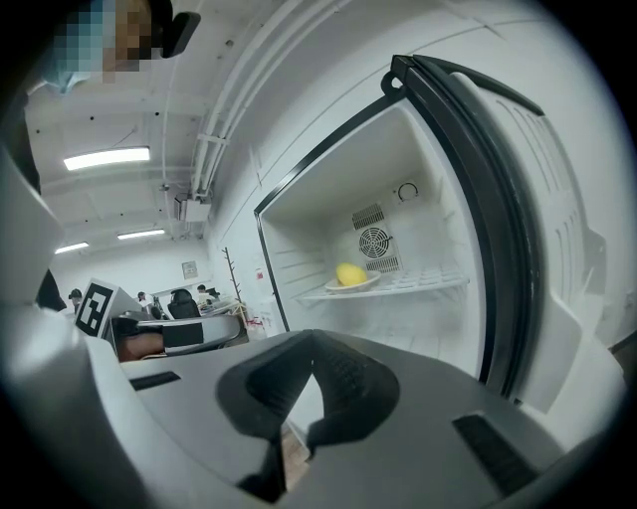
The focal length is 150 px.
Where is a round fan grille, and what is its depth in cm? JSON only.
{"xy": [374, 241], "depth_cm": 37.8}
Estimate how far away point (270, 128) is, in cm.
126.9
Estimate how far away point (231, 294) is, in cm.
282.4
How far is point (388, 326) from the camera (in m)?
0.374
